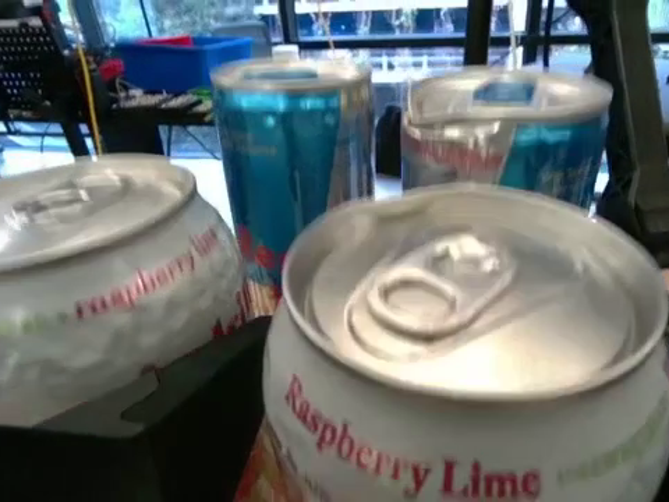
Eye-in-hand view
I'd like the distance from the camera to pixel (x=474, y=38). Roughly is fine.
about 0.86 m
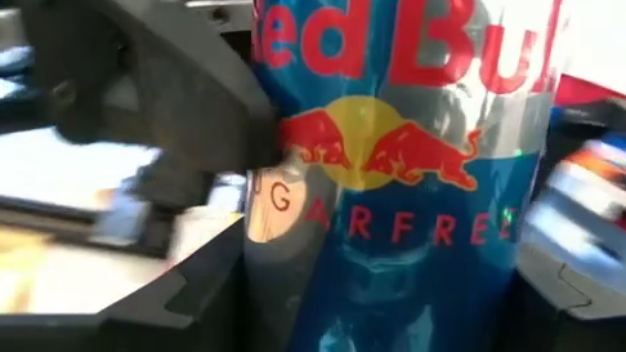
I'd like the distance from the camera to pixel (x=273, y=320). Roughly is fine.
about 0.08 m
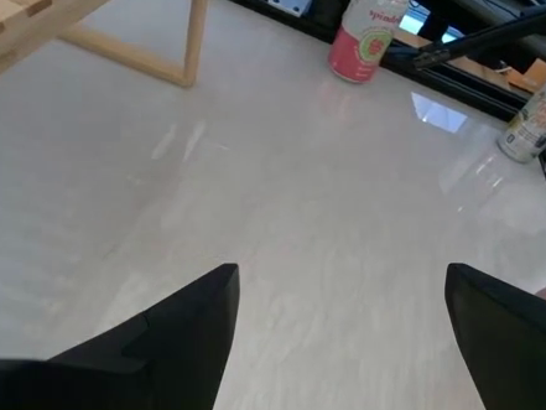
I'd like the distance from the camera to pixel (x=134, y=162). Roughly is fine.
about 0.34 m
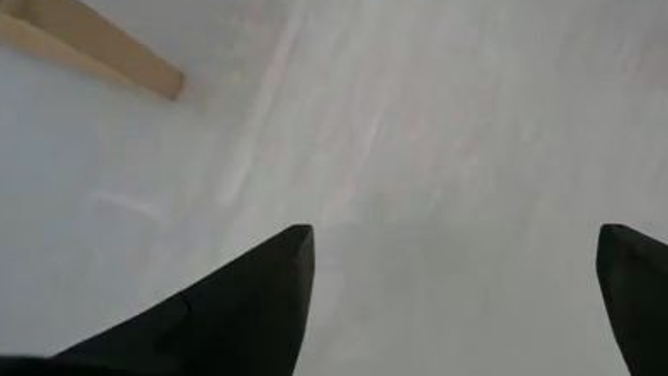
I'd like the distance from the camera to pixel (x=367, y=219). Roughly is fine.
about 0.35 m
